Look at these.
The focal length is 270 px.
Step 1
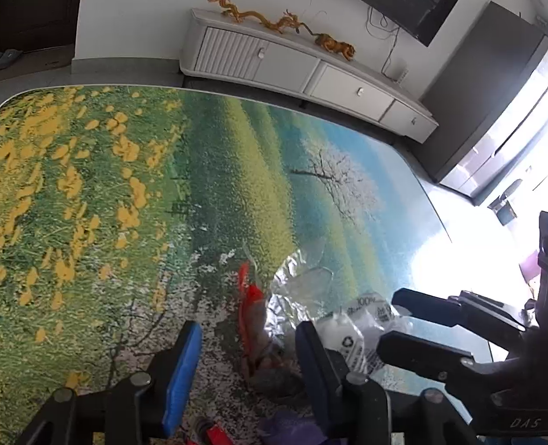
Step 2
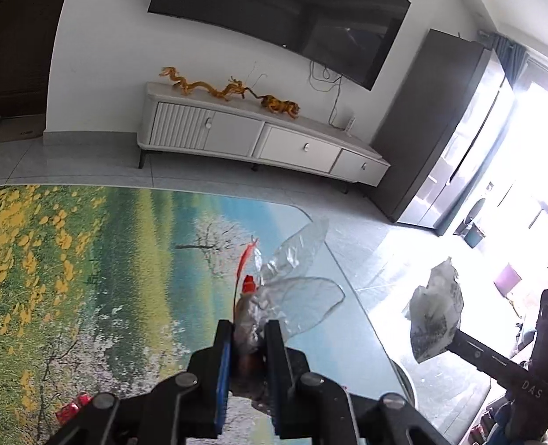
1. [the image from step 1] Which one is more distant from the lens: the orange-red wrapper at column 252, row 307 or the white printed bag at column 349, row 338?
the orange-red wrapper
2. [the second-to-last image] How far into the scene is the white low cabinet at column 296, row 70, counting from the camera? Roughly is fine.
~121 cm
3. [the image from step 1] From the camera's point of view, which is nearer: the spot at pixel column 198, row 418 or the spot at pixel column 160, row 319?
the spot at pixel column 198, row 418
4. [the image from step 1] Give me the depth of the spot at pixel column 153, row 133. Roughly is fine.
~21 cm
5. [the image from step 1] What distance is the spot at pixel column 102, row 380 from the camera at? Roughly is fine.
~9 cm
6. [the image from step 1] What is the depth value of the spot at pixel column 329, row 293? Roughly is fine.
~18 cm
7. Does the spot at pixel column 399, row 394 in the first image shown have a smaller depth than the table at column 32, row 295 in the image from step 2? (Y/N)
Y
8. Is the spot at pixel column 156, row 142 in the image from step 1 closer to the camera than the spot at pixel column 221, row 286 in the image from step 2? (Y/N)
Y
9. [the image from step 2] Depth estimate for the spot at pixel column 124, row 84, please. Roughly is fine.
~117 cm
